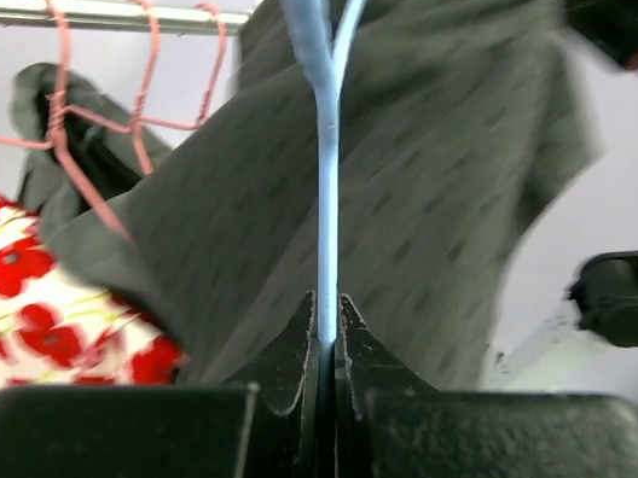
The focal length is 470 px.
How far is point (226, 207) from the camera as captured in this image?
0.31 m

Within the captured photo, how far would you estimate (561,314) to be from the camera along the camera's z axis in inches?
21.59

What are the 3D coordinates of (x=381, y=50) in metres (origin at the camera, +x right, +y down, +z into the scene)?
(0.033, -0.098, 0.243)

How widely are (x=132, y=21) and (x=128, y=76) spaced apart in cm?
54.1

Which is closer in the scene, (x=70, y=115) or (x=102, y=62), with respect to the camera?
(x=70, y=115)

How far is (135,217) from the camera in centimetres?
36.7

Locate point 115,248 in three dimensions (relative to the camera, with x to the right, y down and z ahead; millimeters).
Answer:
(-160, 7, 375)

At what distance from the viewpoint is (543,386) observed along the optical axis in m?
0.58

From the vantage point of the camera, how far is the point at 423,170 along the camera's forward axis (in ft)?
0.74

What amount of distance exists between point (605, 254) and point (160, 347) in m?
0.49

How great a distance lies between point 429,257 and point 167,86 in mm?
823

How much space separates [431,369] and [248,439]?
18.1 centimetres

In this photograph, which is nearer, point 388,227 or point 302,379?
point 302,379

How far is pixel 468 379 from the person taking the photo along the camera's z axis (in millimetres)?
202

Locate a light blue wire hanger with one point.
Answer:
(328, 187)

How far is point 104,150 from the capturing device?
489 millimetres

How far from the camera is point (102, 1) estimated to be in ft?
1.04

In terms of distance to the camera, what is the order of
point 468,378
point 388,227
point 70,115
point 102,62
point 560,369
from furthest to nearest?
point 102,62 → point 560,369 → point 70,115 → point 388,227 → point 468,378
